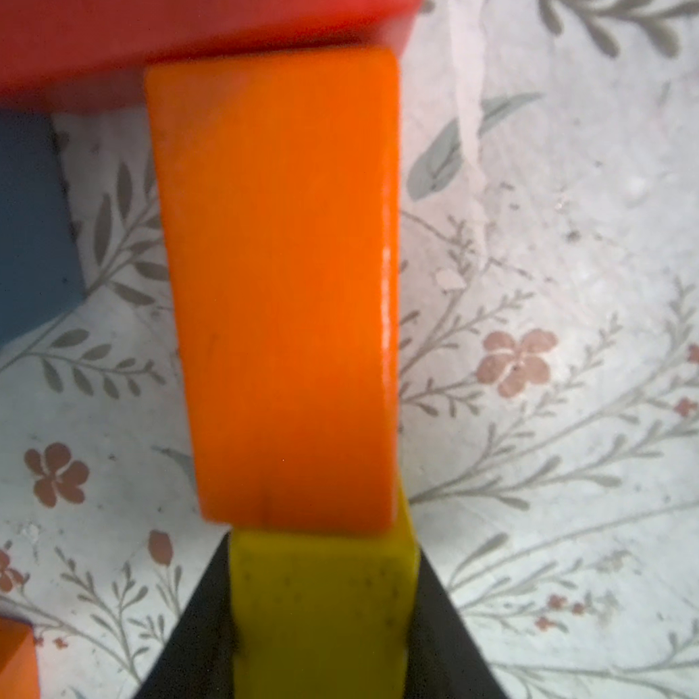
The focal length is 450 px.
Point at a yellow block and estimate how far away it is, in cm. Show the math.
Position in the image: (322, 593)
Edge pixels: (231, 595), (414, 595)
Apparent size = 414 − 231 = 183 px
True size ≈ 2.8 cm
Depth = focal length × true size ÷ apparent size = 450 × 2.8 ÷ 183 = 6.9 cm
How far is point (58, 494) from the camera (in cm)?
10.6
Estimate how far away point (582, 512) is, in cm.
9.0
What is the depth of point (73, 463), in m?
0.10
